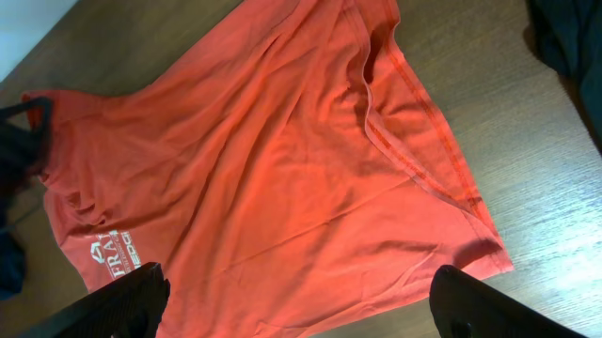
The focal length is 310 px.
The camera depth at the surface at (467, 283) is 0.078 m.
The camera depth at the surface at (279, 139) is 0.405 m.
The camera depth at the surface at (495, 187) is 0.351 m.
The camera depth at the surface at (540, 285) is 0.356 m.
